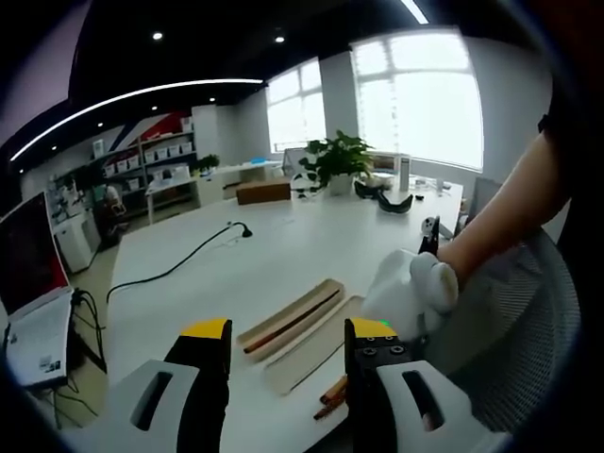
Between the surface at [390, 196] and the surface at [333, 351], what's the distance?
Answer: ~39.8 inches
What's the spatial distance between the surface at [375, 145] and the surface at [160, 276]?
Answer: ~127.1 inches
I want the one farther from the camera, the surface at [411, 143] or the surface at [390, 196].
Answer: the surface at [411, 143]
